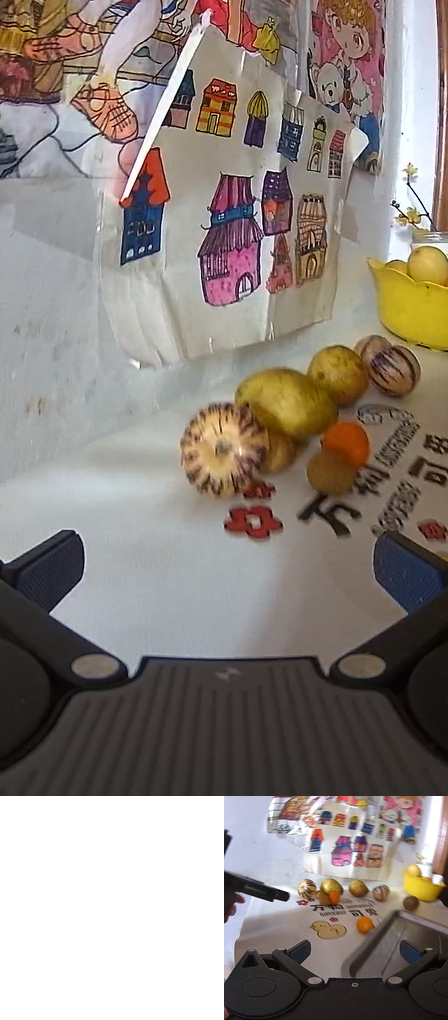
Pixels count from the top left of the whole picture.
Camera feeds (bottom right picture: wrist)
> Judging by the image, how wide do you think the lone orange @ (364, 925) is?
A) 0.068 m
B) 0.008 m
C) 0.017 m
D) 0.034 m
D
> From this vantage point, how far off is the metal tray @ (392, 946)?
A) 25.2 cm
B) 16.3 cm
A
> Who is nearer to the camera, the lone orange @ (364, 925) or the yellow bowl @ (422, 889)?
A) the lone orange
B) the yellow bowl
A
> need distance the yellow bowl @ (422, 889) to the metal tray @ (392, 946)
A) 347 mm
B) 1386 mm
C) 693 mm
A
